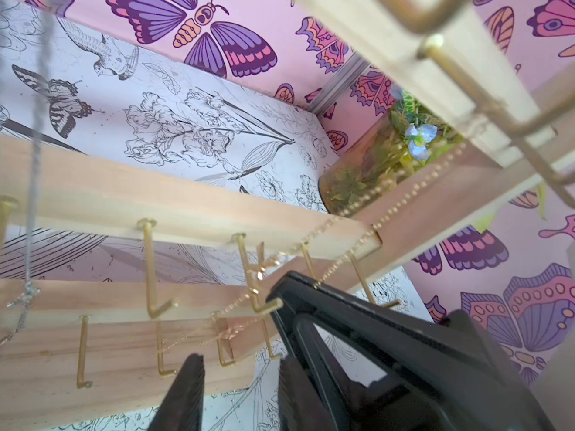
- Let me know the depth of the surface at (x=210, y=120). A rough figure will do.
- 18 inches
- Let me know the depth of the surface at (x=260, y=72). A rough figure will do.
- 25 inches
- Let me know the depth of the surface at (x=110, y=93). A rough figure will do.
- 13 inches
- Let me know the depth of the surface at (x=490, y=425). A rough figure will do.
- 4 inches
